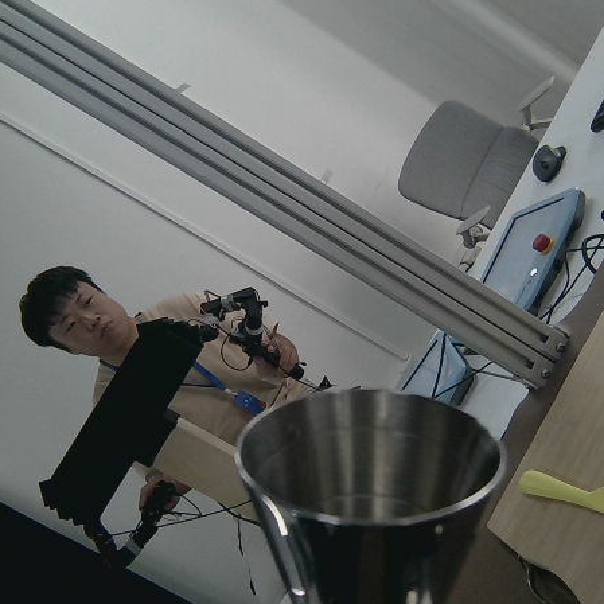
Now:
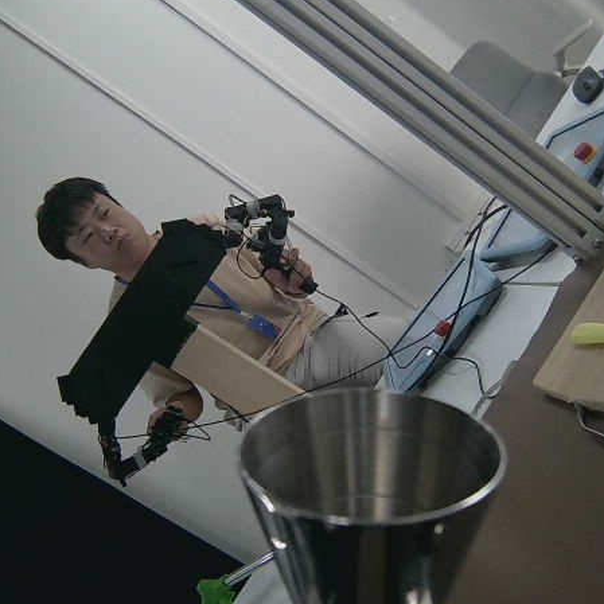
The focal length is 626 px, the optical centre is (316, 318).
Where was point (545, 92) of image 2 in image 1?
[514, 146]
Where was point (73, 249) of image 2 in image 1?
[56, 337]
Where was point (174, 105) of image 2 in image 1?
[154, 177]
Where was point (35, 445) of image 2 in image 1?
[30, 525]
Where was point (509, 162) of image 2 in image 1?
[452, 302]
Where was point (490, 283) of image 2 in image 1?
[461, 372]
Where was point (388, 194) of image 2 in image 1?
hidden
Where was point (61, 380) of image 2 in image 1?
[43, 485]
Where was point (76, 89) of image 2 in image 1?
[56, 168]
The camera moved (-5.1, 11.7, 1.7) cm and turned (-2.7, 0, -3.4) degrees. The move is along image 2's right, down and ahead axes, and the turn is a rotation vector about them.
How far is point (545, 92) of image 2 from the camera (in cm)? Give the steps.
Same point in image 1: (514, 146)
Lens distortion: small
Corrected for the turn = (514, 146) rotated by (2.7, 0, 3.4) degrees = (528, 126)
Parallax in y = 126 - 92 = 34 px
Pixels from centre = 126 - 318 = -192 px
Depth = (focal length · move down - pixels from centre · move ahead) / parallax = (626 · 11.7 - (-192) · 1.7) / 34 = (7324.2 - (-326.4)) / 34 = 7650.6 / 34 = 225.0 cm
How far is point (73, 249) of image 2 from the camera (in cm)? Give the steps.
Same point in image 1: (56, 337)
Lens distortion: small
Corrected for the turn = (56, 337) rotated by (2.7, 0, 3.4) degrees = (56, 292)
Parallax in y = 292 - 249 = 43 px
Pixels from centre = 292 - 318 = -26 px
Depth = (focal length · move down - pixels from centre · move ahead) / parallax = (626 · 11.7 - (-26) · 1.7) / 43 = (7324.2 - (-44.2)) / 43 = 7368.4 / 43 = 171.4 cm
